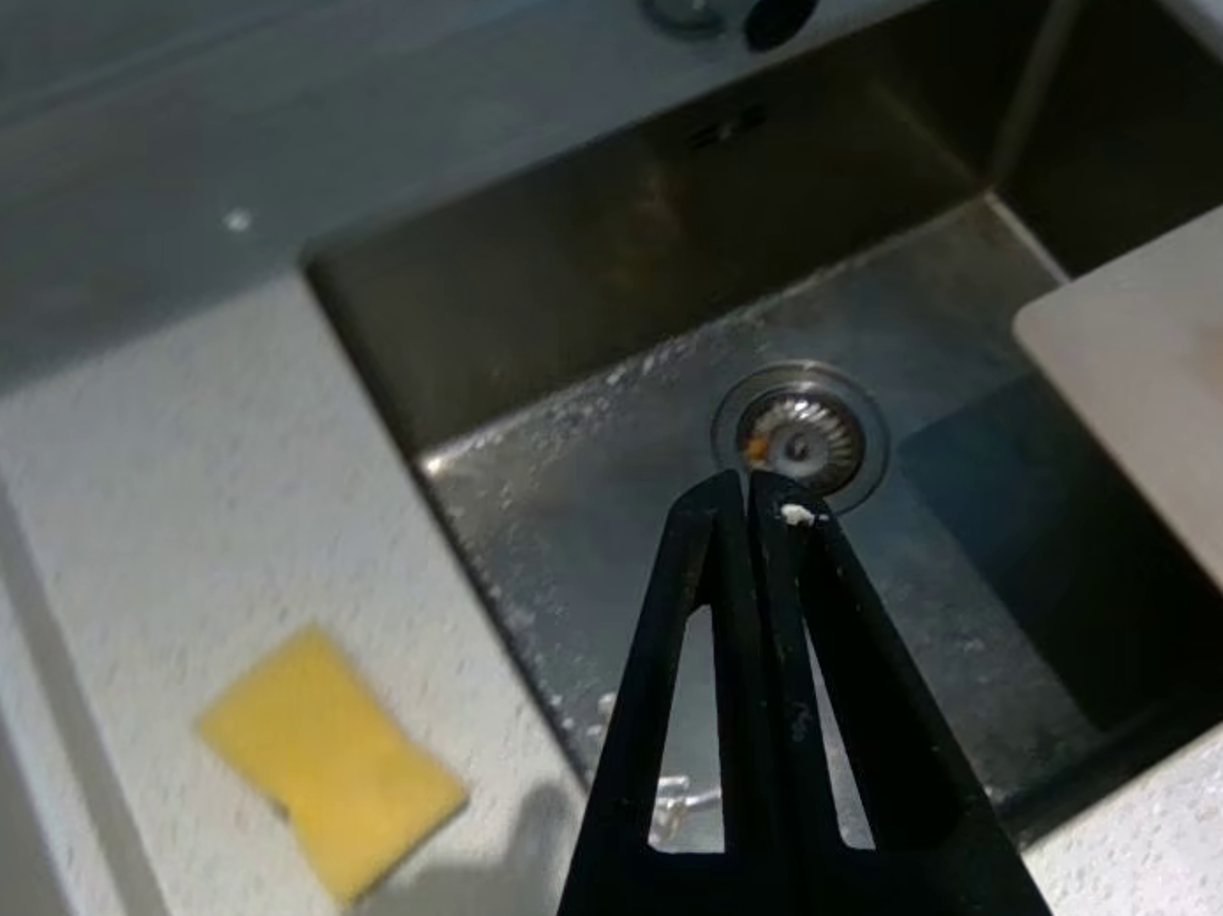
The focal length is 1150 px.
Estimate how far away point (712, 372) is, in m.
0.747
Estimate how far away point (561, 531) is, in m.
0.697
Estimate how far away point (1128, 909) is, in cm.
41.0
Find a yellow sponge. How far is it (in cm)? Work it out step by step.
Position in the image: (296, 726)
Edges: (247, 674), (408, 852)
Size in pixels = sqrt((408 - 247)^2 + (852 - 674)^2) = 240 px
True size: about 8.9 cm
Distance from the camera = focal length * true size / size in pixels = 1150 * 8.9 / 240 = 42.6 cm
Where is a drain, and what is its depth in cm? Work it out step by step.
Position in the image: (799, 427)
Edges: (726, 395), (885, 461)
Size in pixels = sqrt((885 - 726)^2 + (461 - 395)^2) = 172 px
True size: about 11.0 cm
Distance from the camera = focal length * true size / size in pixels = 1150 * 11.0 / 172 = 73.5 cm
